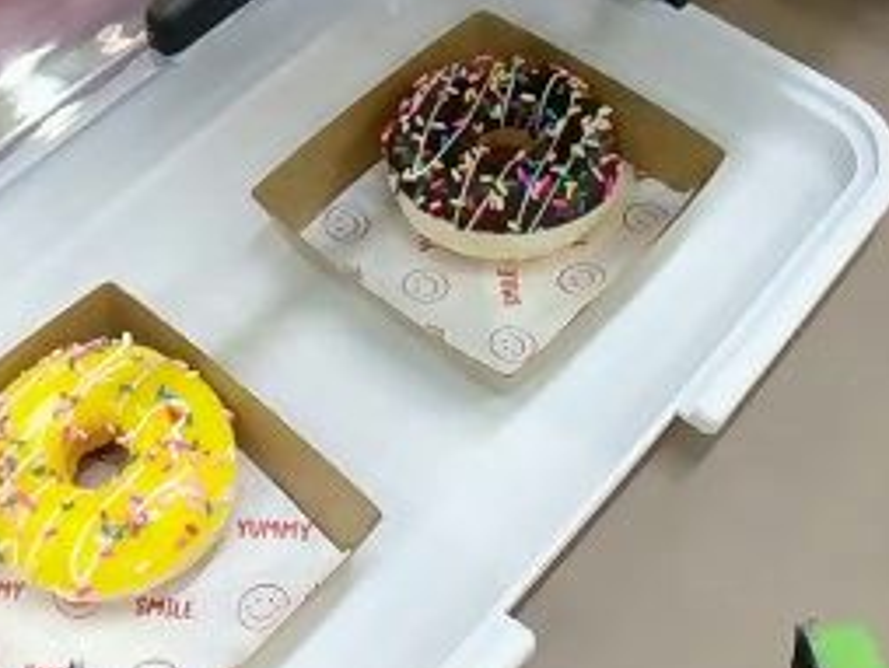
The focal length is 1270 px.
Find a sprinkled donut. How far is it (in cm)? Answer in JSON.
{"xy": [498, 148], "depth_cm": 48.5}
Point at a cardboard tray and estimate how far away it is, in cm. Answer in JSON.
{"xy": [663, 148], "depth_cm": 51.4}
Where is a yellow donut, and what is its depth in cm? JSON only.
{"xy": [117, 536], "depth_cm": 40.1}
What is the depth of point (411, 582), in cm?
42.4
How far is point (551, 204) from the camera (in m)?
0.475
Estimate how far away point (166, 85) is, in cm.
55.7
